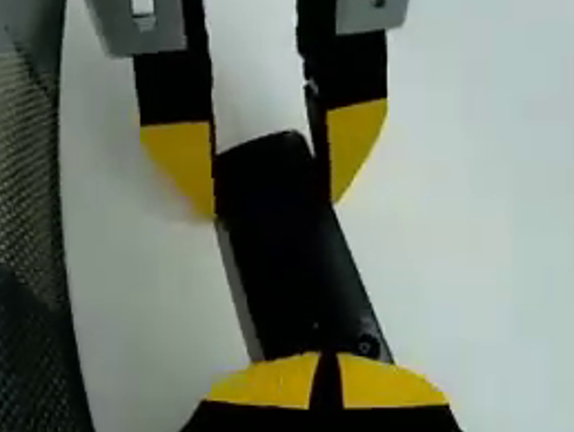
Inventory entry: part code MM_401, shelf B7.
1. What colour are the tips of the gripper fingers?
The fingertips are yellow.
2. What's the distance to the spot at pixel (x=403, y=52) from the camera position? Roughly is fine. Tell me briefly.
8 inches.
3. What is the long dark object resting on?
It is resting on a smooth white surface.
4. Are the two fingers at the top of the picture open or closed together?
They are open, with a gap between them.
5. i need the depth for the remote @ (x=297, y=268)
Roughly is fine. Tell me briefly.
Depth: 6 inches.
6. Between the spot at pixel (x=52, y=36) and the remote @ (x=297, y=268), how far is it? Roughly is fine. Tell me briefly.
About 7 inches, straight-line.
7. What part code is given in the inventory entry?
MM_401
